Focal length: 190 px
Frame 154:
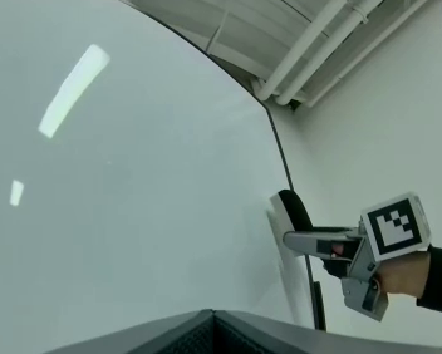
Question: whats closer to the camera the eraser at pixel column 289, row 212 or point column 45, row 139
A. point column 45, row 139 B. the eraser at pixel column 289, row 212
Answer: A

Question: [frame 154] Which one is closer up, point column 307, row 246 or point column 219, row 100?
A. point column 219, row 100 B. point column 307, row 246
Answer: B

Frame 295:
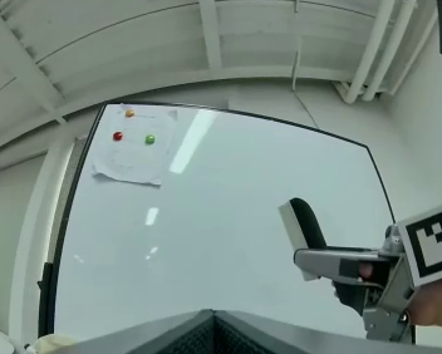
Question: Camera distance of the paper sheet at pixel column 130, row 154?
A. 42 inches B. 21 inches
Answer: B

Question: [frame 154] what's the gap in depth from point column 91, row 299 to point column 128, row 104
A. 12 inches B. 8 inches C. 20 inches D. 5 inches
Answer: D

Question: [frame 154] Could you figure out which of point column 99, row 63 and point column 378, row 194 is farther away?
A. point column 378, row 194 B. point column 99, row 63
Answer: A

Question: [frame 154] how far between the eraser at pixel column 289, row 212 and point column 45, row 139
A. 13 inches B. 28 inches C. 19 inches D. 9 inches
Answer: A

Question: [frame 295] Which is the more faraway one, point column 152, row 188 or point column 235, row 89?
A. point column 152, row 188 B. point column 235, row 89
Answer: B

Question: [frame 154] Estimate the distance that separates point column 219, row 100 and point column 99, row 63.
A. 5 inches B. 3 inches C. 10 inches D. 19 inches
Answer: C

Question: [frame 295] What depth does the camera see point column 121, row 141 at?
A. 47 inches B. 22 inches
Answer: B

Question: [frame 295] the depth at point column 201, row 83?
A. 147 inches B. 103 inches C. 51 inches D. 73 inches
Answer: D

